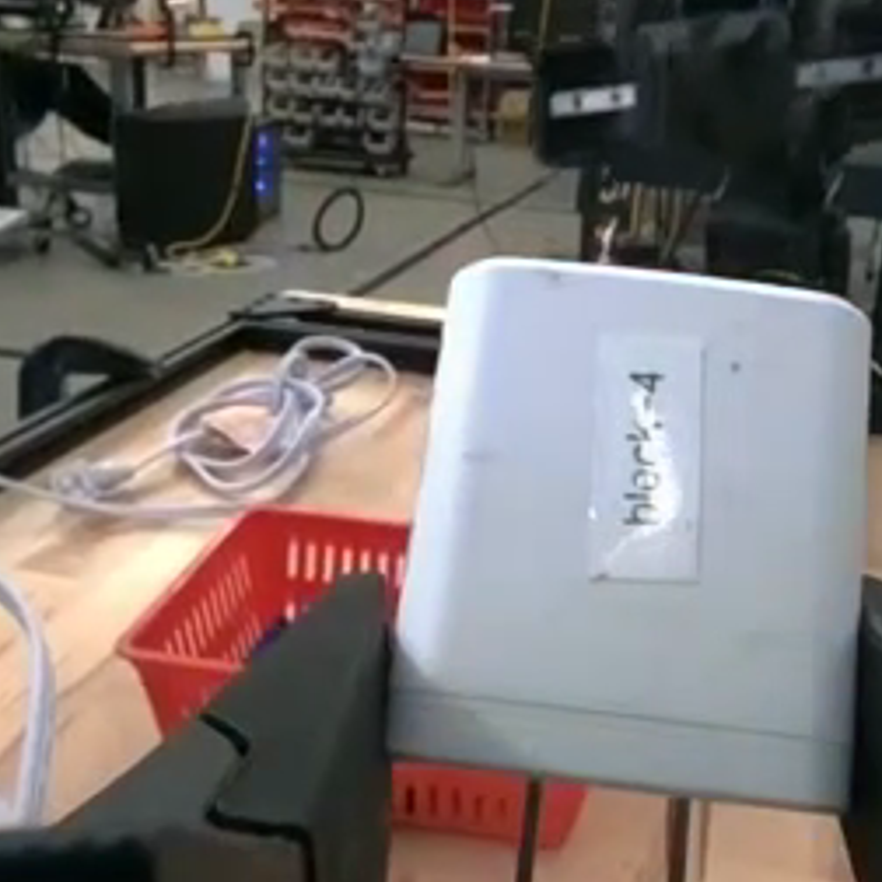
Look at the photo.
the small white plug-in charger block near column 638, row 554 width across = 0.04m.
